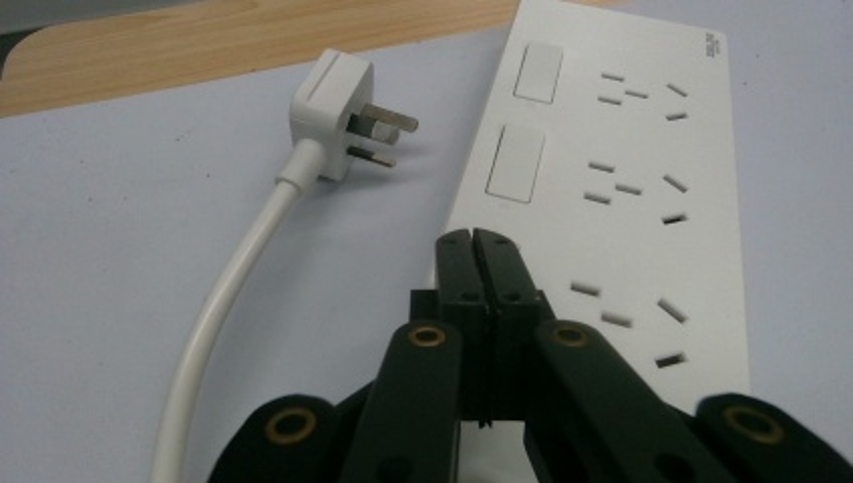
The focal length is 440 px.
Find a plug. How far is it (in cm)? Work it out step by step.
Position in the image: (336, 117)
Edges: (308, 79), (389, 166)
Size in pixels = √((389 - 308)² + (166 - 79)²) = 119 px
Real size ≈ 3.9 cm
Distance = focal length × real size / size in pixels = 440 × 3.9 / 119 = 14.4 cm
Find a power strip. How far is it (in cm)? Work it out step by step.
Position in the image: (600, 180)
Edges: (450, 215), (738, 198)
Size in pixels = √((738 - 450)² + (215 - 198)²) = 289 px
Real size ≈ 9.1 cm
Distance = focal length × real size / size in pixels = 440 × 9.1 / 289 = 13.9 cm
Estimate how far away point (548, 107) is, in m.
0.153
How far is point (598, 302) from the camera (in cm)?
11.8
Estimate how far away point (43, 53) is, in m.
0.229
